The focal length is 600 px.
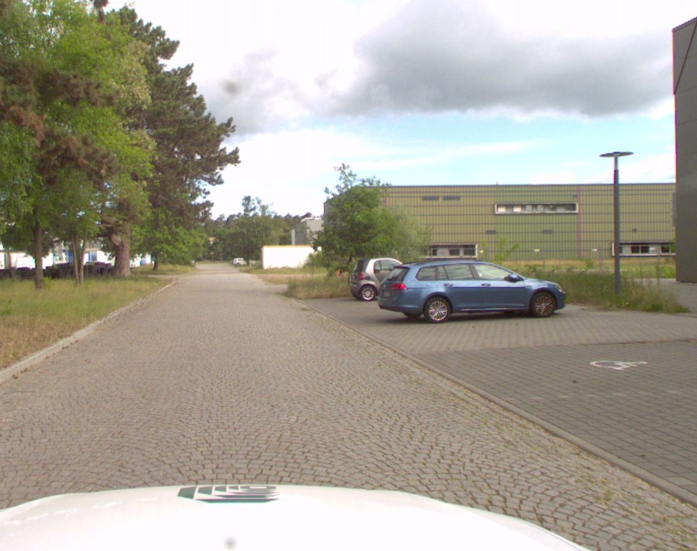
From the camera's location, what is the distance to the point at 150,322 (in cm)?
1417

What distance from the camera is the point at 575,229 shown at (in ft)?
280

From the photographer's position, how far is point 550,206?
278 ft

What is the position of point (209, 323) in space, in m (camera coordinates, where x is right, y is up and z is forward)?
(-3.39, -1.14, 14.00)

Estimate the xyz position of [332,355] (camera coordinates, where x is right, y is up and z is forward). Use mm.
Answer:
(-356, -1256, 9810)

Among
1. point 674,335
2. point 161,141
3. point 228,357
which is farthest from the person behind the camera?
point 161,141

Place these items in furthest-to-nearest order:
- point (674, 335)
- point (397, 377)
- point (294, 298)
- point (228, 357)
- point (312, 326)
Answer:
point (294, 298), point (312, 326), point (674, 335), point (228, 357), point (397, 377)

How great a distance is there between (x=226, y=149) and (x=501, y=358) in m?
25.9

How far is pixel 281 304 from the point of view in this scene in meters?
20.8

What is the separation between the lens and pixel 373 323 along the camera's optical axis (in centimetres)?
1532

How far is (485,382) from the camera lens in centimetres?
831

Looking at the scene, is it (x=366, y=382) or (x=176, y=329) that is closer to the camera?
(x=366, y=382)

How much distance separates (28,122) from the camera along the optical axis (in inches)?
412

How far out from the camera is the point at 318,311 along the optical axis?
18895 mm

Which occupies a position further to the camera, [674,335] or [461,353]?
[674,335]

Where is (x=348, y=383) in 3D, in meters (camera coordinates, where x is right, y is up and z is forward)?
(-0.09, -1.31, 7.58)

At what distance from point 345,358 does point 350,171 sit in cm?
1712

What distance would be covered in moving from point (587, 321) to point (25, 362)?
11589 mm

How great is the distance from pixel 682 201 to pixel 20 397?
2646 centimetres

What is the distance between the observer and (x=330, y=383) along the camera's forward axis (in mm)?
7491

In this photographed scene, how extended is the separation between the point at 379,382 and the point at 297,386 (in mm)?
1163

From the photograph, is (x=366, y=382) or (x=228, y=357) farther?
(x=228, y=357)

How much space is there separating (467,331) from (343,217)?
13580mm
